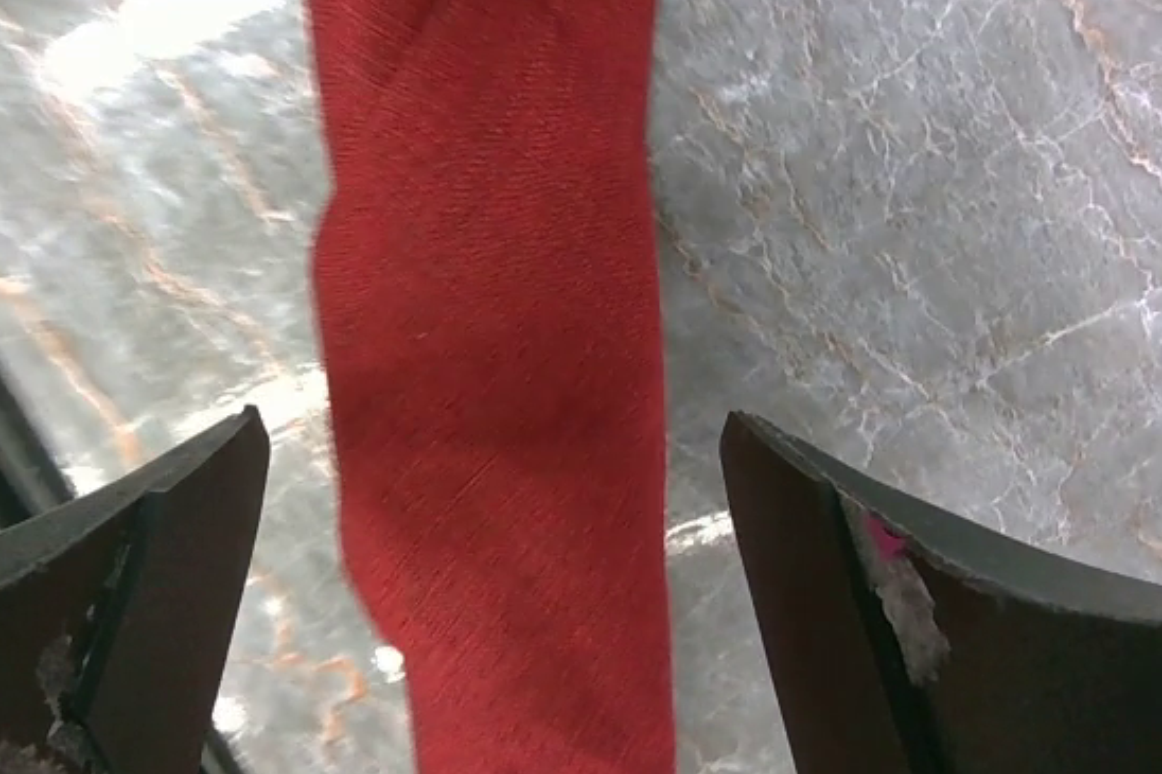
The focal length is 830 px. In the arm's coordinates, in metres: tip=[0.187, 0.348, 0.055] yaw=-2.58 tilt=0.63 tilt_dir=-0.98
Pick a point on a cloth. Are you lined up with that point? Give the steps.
Cloth: at (486, 264)
Where the gripper would land if lowered vertically: (493, 417)
Offset right in the image ~ -0.001 m
Offset up in the image ~ 0.029 m
Image right, in the arm's axes = (cos(yaw), sin(yaw)) = (cos(-2.58), sin(-2.58)) = (-0.846, -0.533)
Image up, in the arm's axes = (-sin(yaw), cos(yaw)) = (0.533, -0.846)
Move = offset right * image right + offset up * image up = -0.001 * (-0.846, -0.533) + 0.029 * (0.533, -0.846) = (0.016, -0.024) m
New position = tip + move = (0.187, 0.348) + (0.016, -0.024) = (0.203, 0.324) m
Distance to move = sqrt(0.016**2 + (-0.024)**2) = 0.029 m
Lined up (within 0.02 m)? 0.029 >= 0.02, so no
